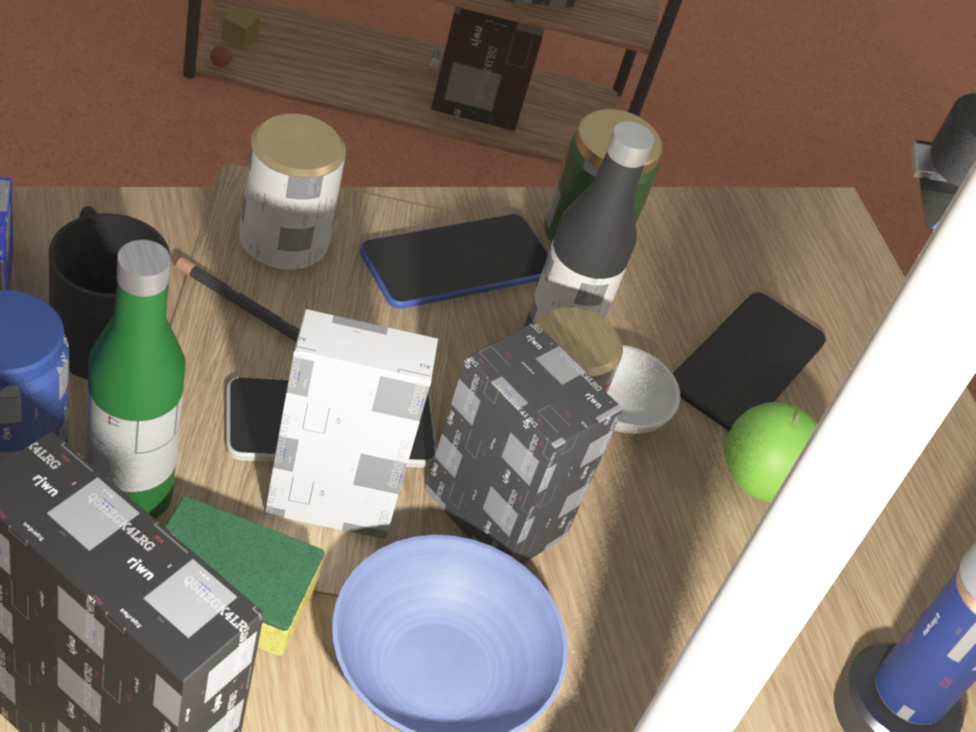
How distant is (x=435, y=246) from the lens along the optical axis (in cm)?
124.9

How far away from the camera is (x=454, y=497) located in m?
1.058

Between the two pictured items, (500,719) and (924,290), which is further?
(500,719)

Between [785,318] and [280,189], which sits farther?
[785,318]

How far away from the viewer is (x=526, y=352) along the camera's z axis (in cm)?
99.0

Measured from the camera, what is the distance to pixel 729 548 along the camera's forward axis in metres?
1.115

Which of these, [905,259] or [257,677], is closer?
[257,677]

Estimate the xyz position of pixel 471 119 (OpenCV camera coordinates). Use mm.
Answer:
(-30, -447, 2656)

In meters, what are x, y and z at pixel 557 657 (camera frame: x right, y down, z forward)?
(0.046, 0.192, 0.968)

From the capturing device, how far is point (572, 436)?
95.0 cm

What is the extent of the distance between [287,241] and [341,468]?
0.254 metres

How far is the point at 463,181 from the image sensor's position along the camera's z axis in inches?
100.71

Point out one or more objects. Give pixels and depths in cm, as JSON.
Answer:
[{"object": "bowl", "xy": [450, 637], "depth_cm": 100.3}, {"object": "bottle", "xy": [596, 232], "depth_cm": 108.5}]

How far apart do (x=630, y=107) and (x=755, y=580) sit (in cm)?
194.0

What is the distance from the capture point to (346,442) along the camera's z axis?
0.974 m

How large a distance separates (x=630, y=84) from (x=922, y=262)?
2346mm

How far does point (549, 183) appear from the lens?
8.549 feet
